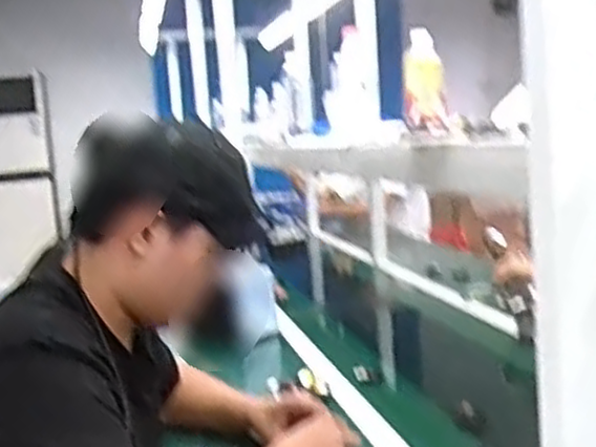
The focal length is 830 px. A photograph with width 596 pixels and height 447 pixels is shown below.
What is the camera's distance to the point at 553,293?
2.007ft

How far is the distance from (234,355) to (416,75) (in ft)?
2.125

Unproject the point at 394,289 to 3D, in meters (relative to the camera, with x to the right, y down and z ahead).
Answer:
(0.301, 0.206, 2.591)

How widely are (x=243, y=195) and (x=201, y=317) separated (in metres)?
0.576

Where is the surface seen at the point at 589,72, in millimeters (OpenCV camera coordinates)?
(207, -107, 588)

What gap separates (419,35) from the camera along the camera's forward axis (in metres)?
1.422

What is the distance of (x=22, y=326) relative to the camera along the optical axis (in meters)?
0.894

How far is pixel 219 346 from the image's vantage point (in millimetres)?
1607

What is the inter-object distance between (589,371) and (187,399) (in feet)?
2.522

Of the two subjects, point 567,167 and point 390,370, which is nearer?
point 567,167

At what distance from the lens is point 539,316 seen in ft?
2.059

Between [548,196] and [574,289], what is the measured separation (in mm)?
71

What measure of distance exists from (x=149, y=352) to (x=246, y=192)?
0.807 feet

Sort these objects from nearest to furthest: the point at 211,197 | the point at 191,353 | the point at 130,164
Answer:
1. the point at 211,197
2. the point at 130,164
3. the point at 191,353

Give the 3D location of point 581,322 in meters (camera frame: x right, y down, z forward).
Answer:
(0.210, 0.073, 0.611)

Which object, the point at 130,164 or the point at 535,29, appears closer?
the point at 535,29

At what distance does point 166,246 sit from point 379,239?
1.598 m

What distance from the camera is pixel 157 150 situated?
1.175 metres

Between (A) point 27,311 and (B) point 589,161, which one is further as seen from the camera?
(A) point 27,311

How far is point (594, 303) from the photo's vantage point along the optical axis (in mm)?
610

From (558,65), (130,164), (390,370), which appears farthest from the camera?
(390,370)

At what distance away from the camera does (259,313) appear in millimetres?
1589

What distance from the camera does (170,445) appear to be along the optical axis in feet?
3.820
